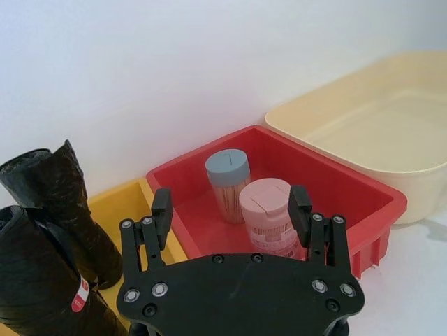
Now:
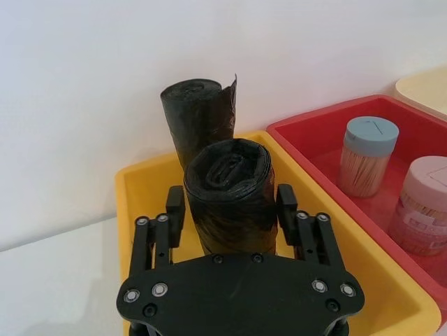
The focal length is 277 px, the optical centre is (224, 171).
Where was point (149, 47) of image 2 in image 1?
[5, 124]
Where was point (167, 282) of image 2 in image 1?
on the gripper
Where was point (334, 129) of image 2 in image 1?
hidden
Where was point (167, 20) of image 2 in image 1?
[17, 100]
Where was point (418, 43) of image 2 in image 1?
[276, 78]
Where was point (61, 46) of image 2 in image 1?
out of view
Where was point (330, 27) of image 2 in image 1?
[182, 79]
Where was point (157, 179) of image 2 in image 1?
hidden
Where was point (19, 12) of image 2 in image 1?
out of view
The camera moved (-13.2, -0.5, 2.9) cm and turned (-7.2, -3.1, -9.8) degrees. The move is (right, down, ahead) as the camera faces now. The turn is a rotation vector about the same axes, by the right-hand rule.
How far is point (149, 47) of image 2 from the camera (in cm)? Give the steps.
Match in image 1: (5, 124)
Lens distortion: small
With the camera's turn undone = (5, 124) rotated by (7.2, 3.1, 9.8) degrees = (35, 54)
Parallax in x = 35 - 149 = -114 px
Pixels from centre = 35 - 224 = -189 px
Depth = (focal length * move right - pixels from centre * move ahead) / parallax = (277 * (-13.2) - (-189) * 2.9) / (-114) = (-3656.4 - (-548.1)) / (-114) = -3108.3 / (-114) = 27.3 cm
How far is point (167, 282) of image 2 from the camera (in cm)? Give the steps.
Match in image 1: it moves with the camera, so can't triangulate
Depth ~ 10.2 cm
